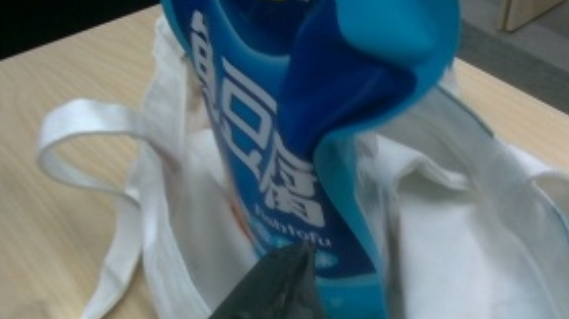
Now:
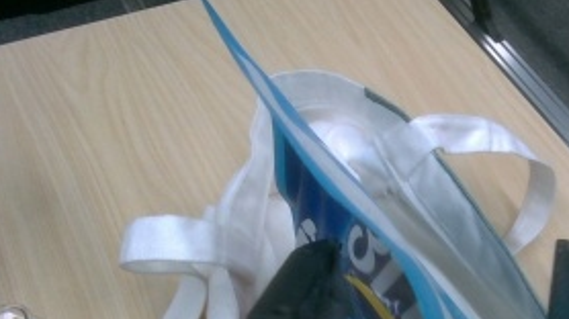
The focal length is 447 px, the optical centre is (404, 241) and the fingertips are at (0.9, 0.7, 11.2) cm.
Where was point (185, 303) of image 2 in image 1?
[124, 240]
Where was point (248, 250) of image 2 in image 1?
[168, 138]
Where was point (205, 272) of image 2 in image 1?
[138, 199]
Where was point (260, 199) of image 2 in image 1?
[176, 109]
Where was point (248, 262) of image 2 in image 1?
[169, 146]
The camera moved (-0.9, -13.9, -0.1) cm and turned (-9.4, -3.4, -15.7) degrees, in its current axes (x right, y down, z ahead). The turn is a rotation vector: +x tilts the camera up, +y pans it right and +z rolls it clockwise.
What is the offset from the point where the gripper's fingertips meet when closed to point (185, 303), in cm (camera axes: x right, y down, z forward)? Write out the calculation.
Match in image 1: (124, 240)
Lens distortion: small
With the camera's turn undone = (124, 240) rotated by (9.4, 3.4, 15.7) degrees = (173, 96)
Parallax in y = 96 − 303 = -207 px
Pixels from centre = 96 − 241 = -145 px
Depth = (focal length × move down − pixels from centre × move ahead) / parallax = (447 × (-13.9) − (-145) × (-0.1)) / (-207) = (-6213.3 − 14.5) / (-207) = -6227.8 / (-207) = 30.1 cm
Right of the camera = (x − centre x) × depth / focal length = (185 − 404) × 30.1 / 447 = -14.7 cm
Down from the camera = (y − centre y) × depth / focal length = (303 − 241) × 30.1 / 447 = 4.2 cm
Offset = (right, down, depth) − fingertips = (-14.7, 4.2, 30.1) − (0.9, 0.7, 11.2) = (-15.6, 3.5, 18.9) cm
Would the fingertips close on that exact spot? no
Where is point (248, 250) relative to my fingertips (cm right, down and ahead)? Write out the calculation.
Match in image 1: (168, 138)
Lens distortion: small
With the camera's turn undone = (168, 138) rotated by (9.4, 3.4, 15.7) degrees = (235, 2)
Parallax in y = 2 − 250 = -248 px
Pixels from centre = 2 − 241 = -239 px
Depth = (focal length × move down − pixels from centre × move ahead) / parallax = (447 × (-13.9) − (-239) × (-0.1)) / (-248) = (-6213.3 − 23.9) / (-248) = -6237.2 / (-248) = 25.1 cm
Right of the camera = (x − centre x) × depth / focal length = (248 − 404) × 25.1 / 447 = -8.8 cm
Down from the camera = (y − centre y) × depth / focal length = (250 − 241) × 25.1 / 447 = 0.5 cm
Offset = (right, down, depth) − fingertips = (-8.8, 0.5, 25.1) − (0.9, 0.7, 11.2) = (-9.7, -0.2, 13.9) cm
Would the fingertips close on that exact spot? no
